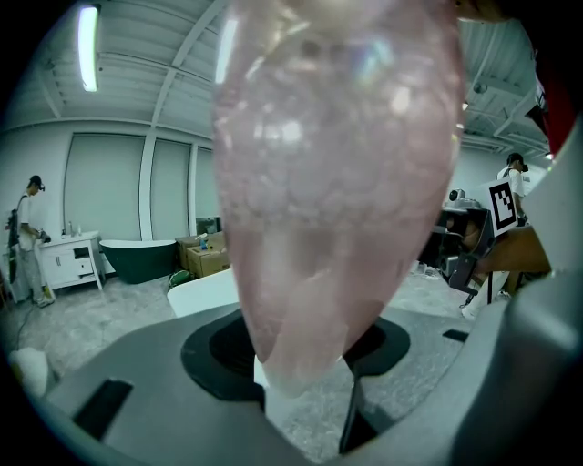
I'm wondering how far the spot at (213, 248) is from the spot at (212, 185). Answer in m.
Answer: It comes to 2.033 m.
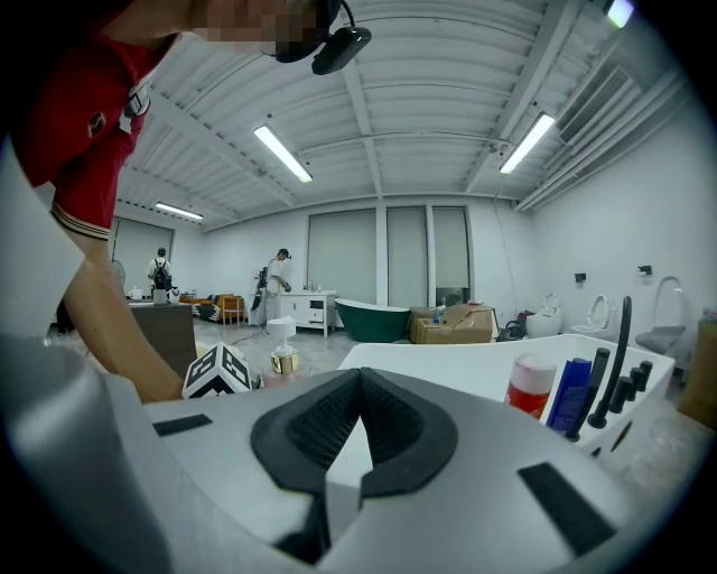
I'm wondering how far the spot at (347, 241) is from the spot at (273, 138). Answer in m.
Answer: It comes to 2.385 m.
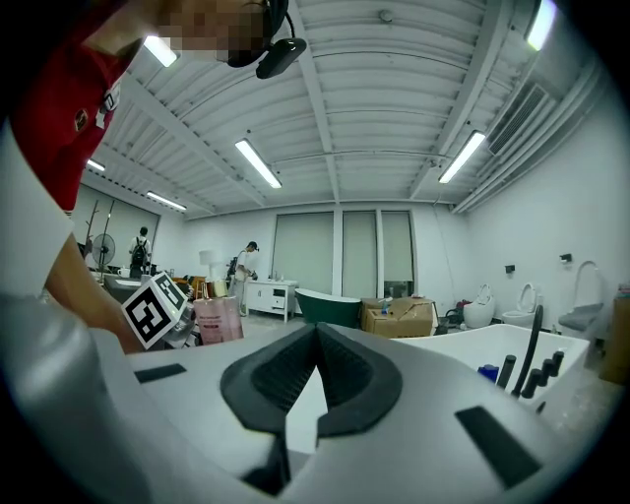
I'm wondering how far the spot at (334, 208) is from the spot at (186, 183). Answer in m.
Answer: It comes to 3.904 m.
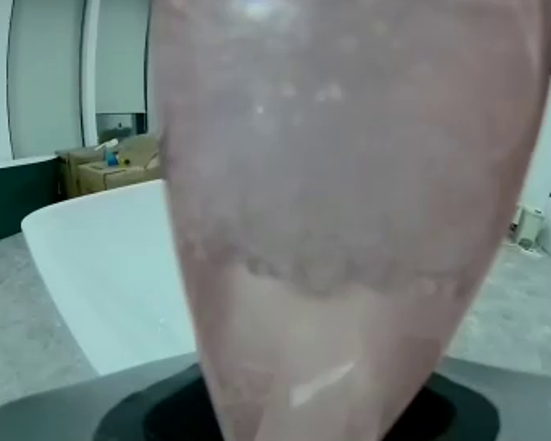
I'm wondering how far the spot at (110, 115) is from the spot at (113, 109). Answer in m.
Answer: It comes to 0.092 m.
